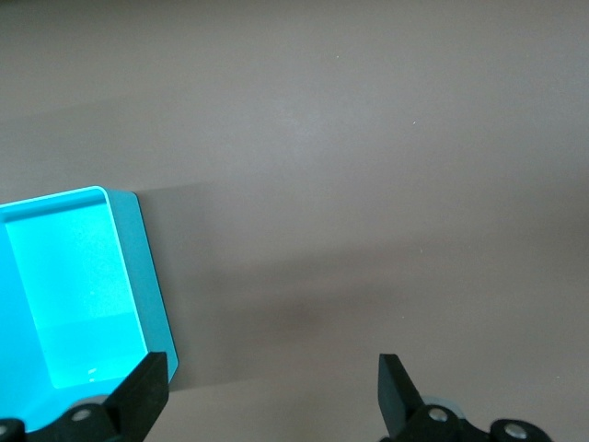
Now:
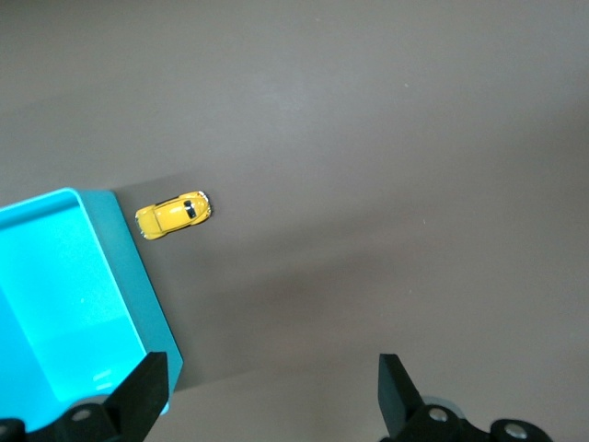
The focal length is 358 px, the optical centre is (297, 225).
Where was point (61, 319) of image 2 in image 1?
[70, 308]
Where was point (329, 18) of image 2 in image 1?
[348, 57]
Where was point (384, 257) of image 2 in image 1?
[381, 281]
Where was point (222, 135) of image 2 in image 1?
[240, 152]
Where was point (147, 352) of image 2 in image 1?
[149, 350]
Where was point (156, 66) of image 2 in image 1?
[188, 85]
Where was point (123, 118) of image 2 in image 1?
[153, 128]
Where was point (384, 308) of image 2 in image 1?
[377, 330]
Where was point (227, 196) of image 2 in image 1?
[239, 209]
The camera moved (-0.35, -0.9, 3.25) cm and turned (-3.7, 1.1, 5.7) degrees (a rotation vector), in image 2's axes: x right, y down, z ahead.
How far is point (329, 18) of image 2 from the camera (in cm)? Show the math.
In image 1: (348, 57)
Lens distortion: small
With the camera's turn undone = (348, 57) rotated by (3.7, -1.1, -5.7) degrees = (324, 24)
Parallax in y = 24 - 18 = 6 px, too small to triangulate
Estimated depth: about 47.9 cm
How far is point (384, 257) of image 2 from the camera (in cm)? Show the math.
In image 1: (381, 281)
Lens distortion: small
With the camera's turn undone = (381, 281) rotated by (3.7, -1.1, -5.7) degrees = (377, 249)
Parallax in y = 249 - 257 = -8 px, too small to triangulate
Estimated depth: about 54.5 cm
